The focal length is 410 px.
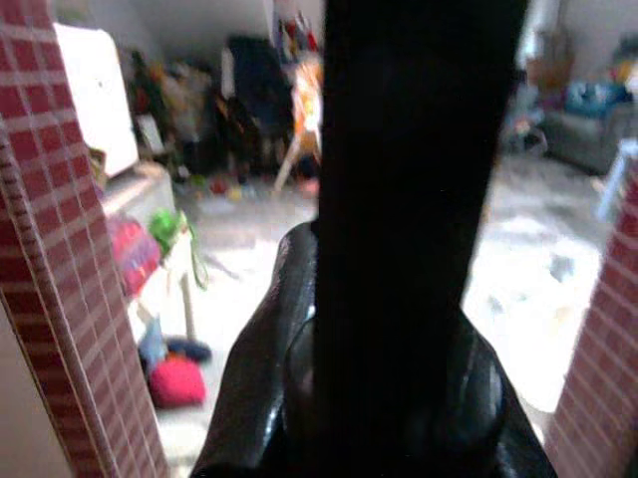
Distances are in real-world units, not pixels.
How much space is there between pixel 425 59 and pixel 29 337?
685 millimetres

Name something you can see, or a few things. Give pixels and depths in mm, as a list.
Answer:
- brick wall (59, 259): 557 mm

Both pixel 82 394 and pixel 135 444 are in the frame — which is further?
pixel 135 444

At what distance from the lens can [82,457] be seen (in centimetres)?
66.4

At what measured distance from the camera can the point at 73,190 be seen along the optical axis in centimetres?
59.2

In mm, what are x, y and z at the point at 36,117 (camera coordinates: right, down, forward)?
(-371, -158, 519)

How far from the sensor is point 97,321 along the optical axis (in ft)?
2.13

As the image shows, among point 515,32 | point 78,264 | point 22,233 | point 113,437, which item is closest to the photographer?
point 515,32

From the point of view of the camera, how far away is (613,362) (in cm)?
70.2

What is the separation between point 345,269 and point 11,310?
2.149 feet

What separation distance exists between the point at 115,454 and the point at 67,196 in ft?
1.48

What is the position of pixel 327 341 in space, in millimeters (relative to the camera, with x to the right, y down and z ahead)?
(1, 15, 60)

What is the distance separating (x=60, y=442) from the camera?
653 mm

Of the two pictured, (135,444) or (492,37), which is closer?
(492,37)

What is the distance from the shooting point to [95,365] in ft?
2.10

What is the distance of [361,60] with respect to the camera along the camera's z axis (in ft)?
0.16

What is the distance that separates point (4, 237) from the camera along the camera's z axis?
0.50 m

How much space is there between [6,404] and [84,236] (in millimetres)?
288
